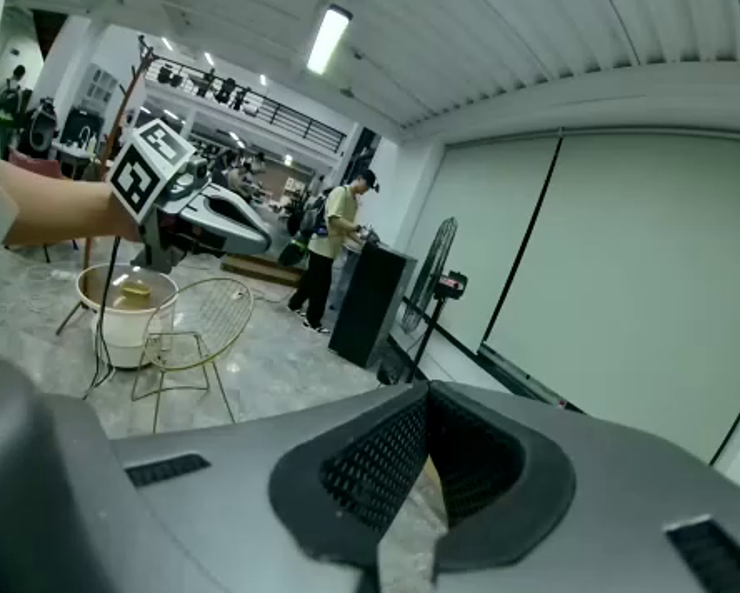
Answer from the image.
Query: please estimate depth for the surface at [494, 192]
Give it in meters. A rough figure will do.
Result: About 2.08 meters.
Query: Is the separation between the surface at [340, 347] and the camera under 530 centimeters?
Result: Yes.
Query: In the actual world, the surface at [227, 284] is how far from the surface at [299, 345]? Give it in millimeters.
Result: About 1283 millimeters.
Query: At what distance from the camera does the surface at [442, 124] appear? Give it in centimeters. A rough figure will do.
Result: About 265 centimeters.
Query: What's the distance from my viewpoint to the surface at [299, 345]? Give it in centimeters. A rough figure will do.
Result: About 231 centimeters.
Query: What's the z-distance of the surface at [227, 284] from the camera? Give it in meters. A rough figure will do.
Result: About 2.87 meters.
